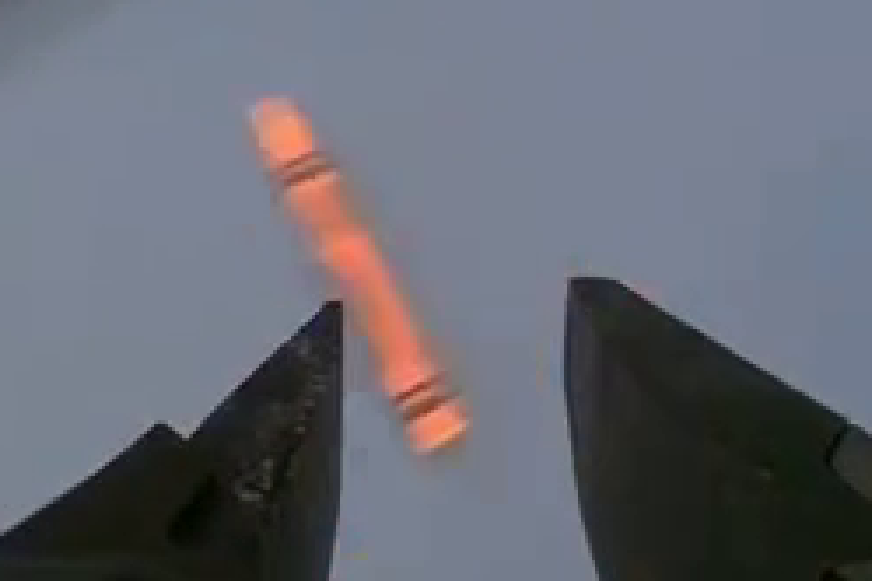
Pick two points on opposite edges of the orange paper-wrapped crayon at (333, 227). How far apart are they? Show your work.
Physical size ≈ 9.2 cm
Endpoints: (268, 103), (447, 444)
Size in the image = √((447 - 268)² + (444 - 103)²) = 385 px
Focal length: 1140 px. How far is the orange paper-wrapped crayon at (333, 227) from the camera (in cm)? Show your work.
Distance = focal length · physical size / size in the image = 1140 · 9.2 / 385 = 27.2 cm
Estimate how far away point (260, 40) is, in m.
0.292
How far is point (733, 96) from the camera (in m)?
0.292
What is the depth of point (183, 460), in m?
0.068
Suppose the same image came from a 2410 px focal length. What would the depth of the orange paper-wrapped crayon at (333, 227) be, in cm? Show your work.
Distance = focal length · physical size / size in the image = 2410 · 9.2 / 385 = 57.6 cm
